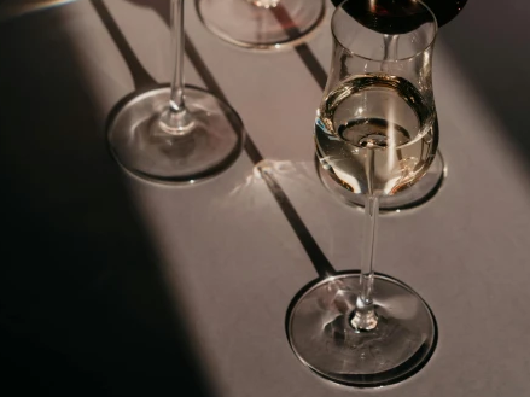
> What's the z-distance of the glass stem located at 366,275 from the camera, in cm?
About 84.0 centimeters from the camera.
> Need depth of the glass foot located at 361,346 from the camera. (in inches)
Somewhere near 33.3 inches.
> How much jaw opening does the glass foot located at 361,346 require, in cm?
I'd say 6.6 centimeters.
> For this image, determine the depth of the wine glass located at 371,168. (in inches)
Close to 30.5 inches.
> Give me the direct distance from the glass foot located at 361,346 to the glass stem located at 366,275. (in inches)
Around 1.3 inches.
